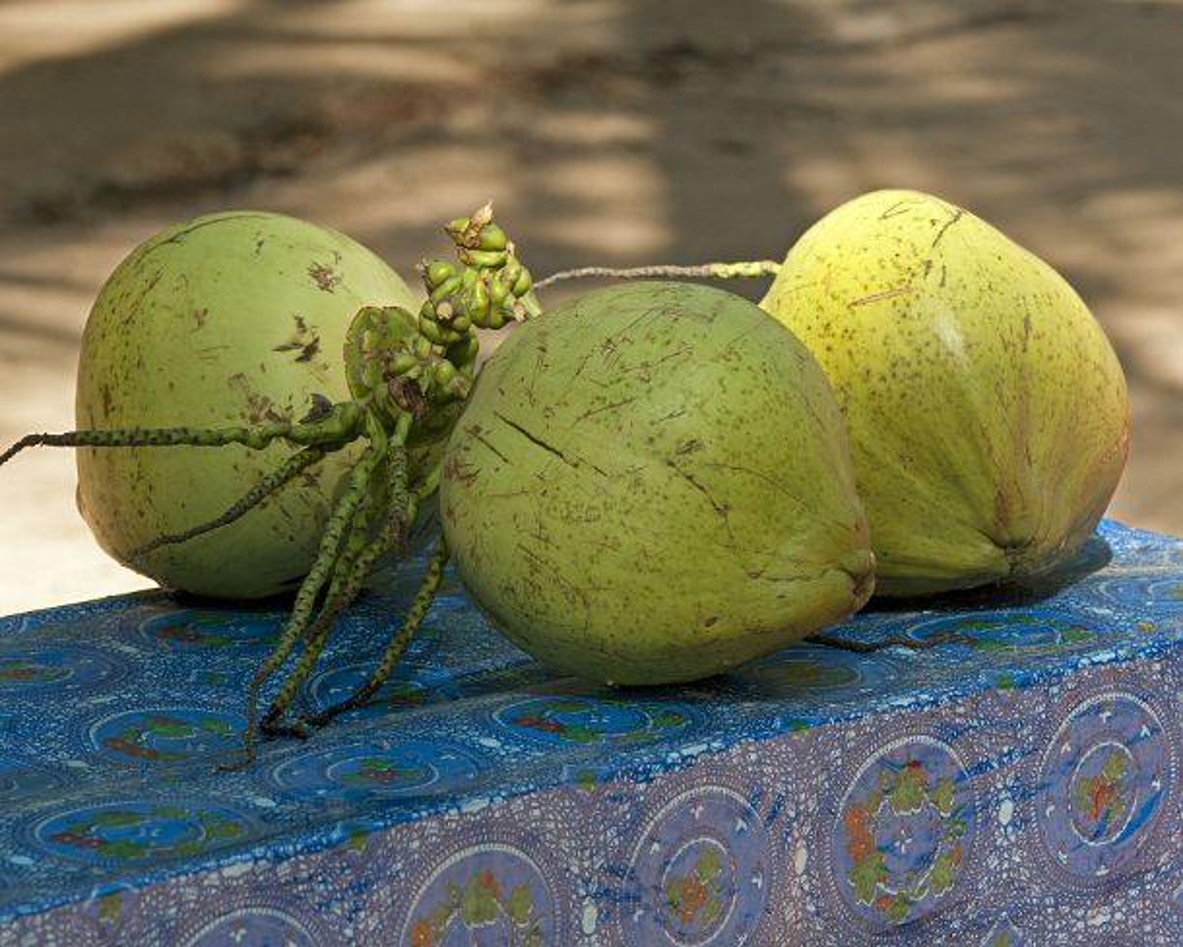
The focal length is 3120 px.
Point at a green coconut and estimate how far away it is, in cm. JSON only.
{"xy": [654, 489], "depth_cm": 144.4}
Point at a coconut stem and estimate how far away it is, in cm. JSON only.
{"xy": [311, 587], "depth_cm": 149.2}
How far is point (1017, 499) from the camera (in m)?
1.589
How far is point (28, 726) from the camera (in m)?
1.529
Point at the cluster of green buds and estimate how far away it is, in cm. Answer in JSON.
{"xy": [441, 325], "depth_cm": 156.1}
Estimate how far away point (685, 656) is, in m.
1.480
